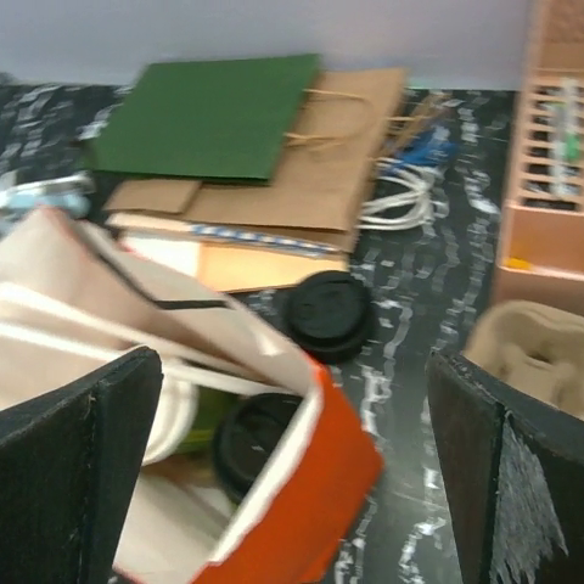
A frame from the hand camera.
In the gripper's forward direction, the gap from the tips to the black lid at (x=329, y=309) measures 228 mm.
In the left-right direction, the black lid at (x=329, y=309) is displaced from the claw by 22 mm to the right.
